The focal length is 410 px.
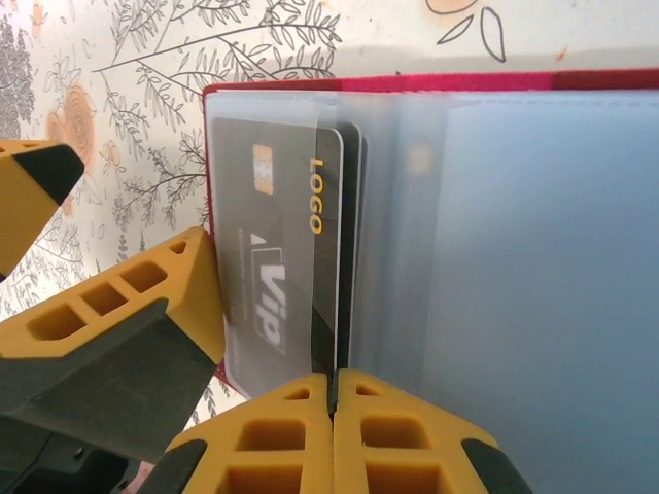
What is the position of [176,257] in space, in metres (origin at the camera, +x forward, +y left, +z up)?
(0.118, 0.045, -0.003)

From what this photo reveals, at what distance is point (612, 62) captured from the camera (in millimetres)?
63

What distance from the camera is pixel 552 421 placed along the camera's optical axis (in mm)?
77

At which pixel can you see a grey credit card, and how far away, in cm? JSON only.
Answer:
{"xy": [273, 257], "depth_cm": 10.7}

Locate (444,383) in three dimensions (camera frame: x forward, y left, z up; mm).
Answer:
(92, -26, -31)

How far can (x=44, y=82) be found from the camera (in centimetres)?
24.3

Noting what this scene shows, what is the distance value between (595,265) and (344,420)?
50mm

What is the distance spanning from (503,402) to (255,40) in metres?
0.11

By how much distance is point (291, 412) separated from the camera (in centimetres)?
7.2

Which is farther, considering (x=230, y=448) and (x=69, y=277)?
(x=69, y=277)

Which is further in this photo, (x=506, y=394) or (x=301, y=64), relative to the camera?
(x=301, y=64)

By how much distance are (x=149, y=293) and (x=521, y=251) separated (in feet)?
0.29

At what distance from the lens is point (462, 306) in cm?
8.5

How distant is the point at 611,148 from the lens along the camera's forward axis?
6.4cm

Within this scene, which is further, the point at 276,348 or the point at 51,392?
the point at 276,348

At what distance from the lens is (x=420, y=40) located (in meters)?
0.08

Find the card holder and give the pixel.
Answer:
[270, 87]

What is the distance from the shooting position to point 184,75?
5.62 inches
